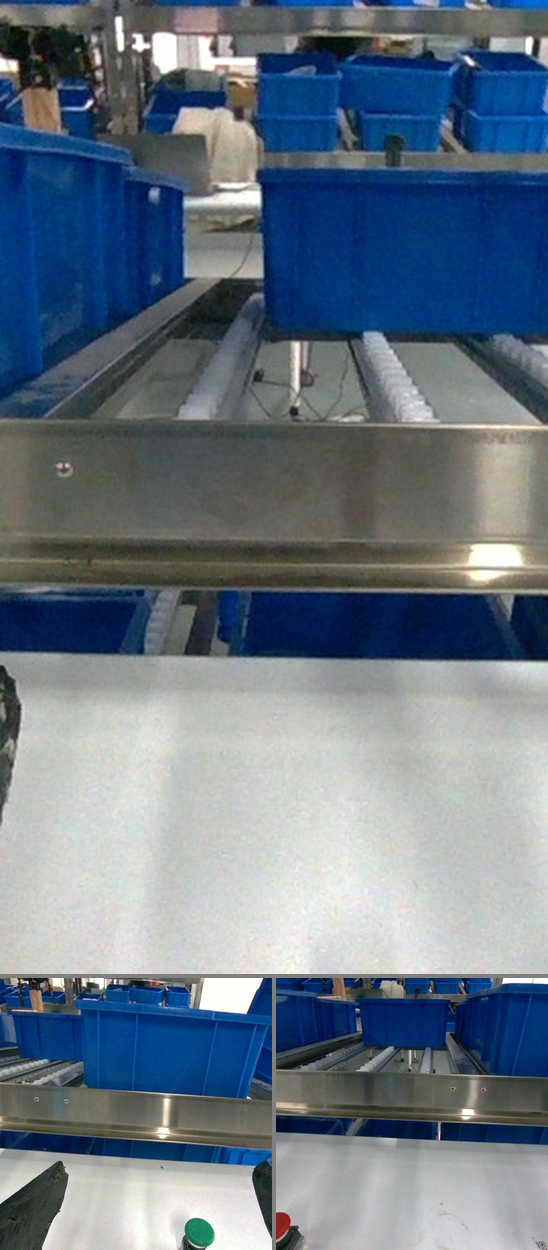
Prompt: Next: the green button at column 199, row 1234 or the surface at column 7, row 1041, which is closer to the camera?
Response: the green button at column 199, row 1234

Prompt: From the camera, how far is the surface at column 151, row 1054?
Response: ~16.1 inches

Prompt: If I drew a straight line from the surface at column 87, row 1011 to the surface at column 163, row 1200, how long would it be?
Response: ~14.3 inches

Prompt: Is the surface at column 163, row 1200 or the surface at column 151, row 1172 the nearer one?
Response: the surface at column 163, row 1200

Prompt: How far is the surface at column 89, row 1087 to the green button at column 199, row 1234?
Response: ~12.2 inches

